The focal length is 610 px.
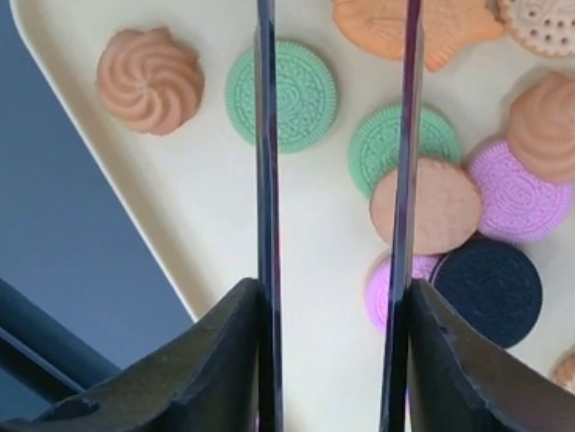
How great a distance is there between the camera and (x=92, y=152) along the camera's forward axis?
25.3 centimetres

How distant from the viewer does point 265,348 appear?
0.434 feet

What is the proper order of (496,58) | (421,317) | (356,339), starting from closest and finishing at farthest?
(421,317), (496,58), (356,339)

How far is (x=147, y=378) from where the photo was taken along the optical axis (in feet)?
0.290

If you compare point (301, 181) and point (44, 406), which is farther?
point (44, 406)

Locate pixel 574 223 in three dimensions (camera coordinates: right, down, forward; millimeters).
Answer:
(119, 3, 242)

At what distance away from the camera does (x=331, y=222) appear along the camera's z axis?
260mm

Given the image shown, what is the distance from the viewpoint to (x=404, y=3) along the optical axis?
211mm

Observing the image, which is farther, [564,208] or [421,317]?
[564,208]

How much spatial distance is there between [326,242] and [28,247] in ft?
0.445

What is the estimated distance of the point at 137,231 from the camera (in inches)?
10.93

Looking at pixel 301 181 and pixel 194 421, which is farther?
pixel 301 181

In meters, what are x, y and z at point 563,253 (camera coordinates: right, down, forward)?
(0.117, 0.016, 0.247)

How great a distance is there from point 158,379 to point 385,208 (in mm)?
163

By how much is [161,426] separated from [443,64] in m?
0.185

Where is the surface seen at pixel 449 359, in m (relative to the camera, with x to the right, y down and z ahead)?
(0.025, 0.022, 0.092)

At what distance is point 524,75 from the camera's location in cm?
22.7

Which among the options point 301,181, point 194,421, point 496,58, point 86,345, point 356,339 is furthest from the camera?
point 86,345

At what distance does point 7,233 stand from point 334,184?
0.150 meters

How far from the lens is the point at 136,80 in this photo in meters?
0.238

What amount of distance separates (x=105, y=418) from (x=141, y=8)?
203mm

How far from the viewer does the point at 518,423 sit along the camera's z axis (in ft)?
0.214

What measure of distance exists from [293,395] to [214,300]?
61 mm
